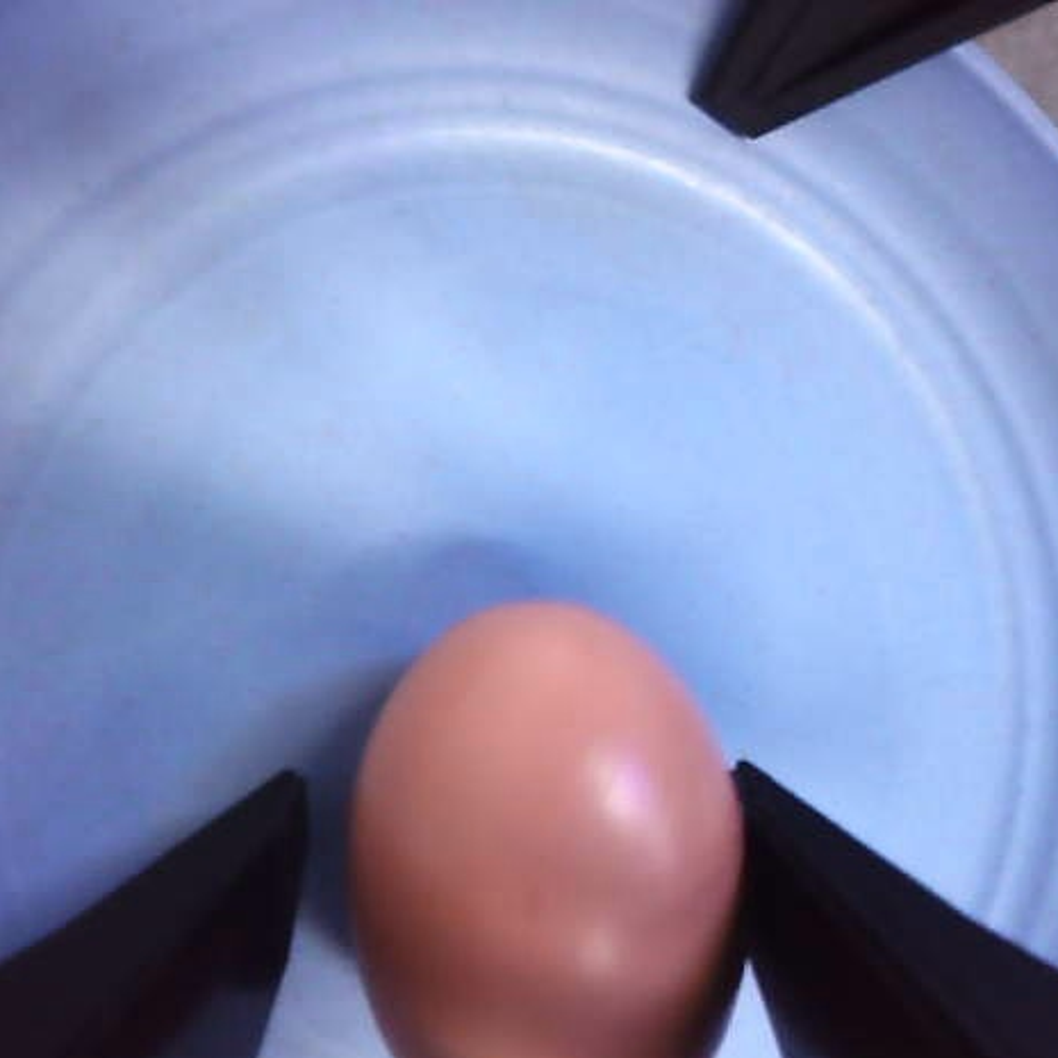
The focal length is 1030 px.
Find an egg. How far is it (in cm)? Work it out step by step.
Pixel: (551, 831)
Endpoints: (351, 847), (742, 847)
Size in the image = 742 - 351 = 391 px
True size: about 4.0 cm
Distance = focal length * true size / size in the image = 1030 * 4.0 / 391 = 10.5 cm
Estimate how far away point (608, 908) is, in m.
0.095
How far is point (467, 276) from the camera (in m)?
0.142
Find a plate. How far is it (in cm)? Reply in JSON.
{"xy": [237, 342], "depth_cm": 13.1}
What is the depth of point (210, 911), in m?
0.092
